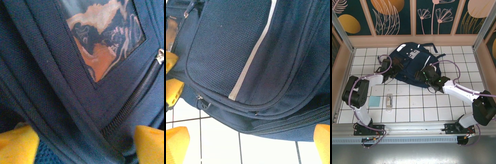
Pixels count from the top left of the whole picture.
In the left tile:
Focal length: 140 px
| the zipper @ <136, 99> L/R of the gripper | right |
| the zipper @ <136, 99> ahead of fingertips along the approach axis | 35 mm |
